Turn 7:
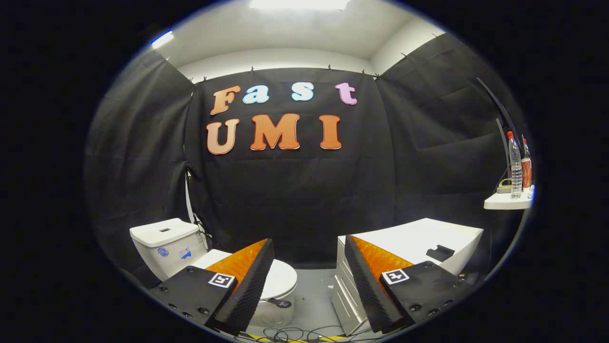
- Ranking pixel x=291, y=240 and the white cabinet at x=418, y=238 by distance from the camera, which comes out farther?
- pixel x=291, y=240
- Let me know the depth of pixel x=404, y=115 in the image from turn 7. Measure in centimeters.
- 103.6 cm
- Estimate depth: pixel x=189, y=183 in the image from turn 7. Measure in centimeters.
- 123.9 cm
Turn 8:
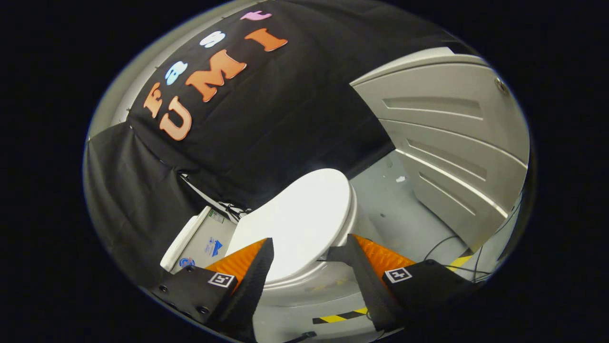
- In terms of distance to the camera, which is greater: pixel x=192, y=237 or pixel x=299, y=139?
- pixel x=299, y=139
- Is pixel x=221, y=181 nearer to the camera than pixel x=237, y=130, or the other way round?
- pixel x=237, y=130
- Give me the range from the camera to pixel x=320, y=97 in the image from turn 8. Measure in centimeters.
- 51.5 cm
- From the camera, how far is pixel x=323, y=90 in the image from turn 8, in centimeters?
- 50.0 cm
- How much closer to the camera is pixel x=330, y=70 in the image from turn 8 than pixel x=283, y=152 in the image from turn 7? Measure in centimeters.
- 72.8 cm
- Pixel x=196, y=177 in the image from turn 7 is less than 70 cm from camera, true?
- no
